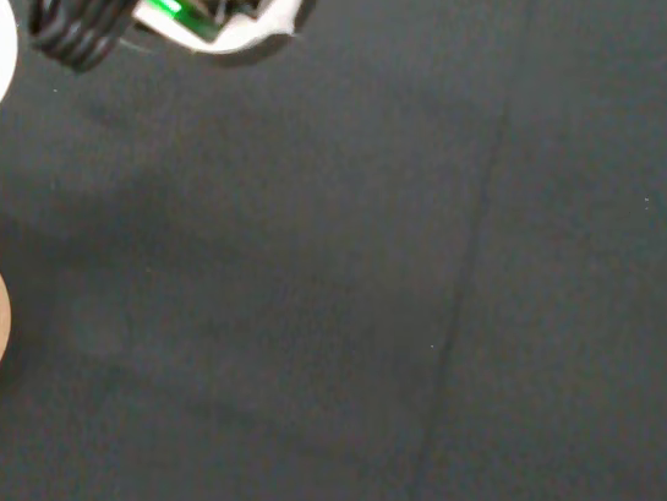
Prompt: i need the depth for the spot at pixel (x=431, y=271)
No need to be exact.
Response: roughly 13 in

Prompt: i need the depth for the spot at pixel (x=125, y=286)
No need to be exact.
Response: roughly 12 in

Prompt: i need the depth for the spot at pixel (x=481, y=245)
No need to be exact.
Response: roughly 13 in

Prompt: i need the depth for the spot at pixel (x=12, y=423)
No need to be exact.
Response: roughly 10 in

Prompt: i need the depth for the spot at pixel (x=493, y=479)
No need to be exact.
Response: roughly 11 in

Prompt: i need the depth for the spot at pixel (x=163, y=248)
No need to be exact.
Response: roughly 12 in

